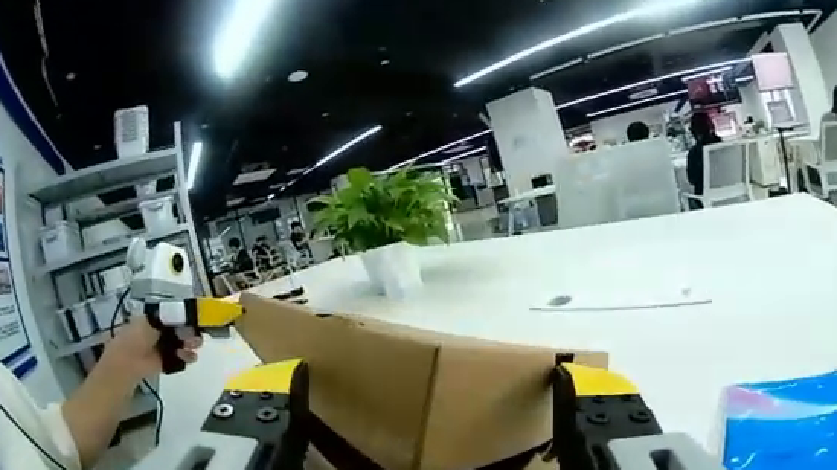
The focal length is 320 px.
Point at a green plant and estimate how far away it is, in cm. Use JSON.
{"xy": [375, 211], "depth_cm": 75.4}
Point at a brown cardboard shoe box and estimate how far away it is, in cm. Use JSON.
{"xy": [436, 408], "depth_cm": 7.7}
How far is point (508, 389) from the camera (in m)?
0.093
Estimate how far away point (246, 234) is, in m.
5.371
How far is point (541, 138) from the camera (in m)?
4.894
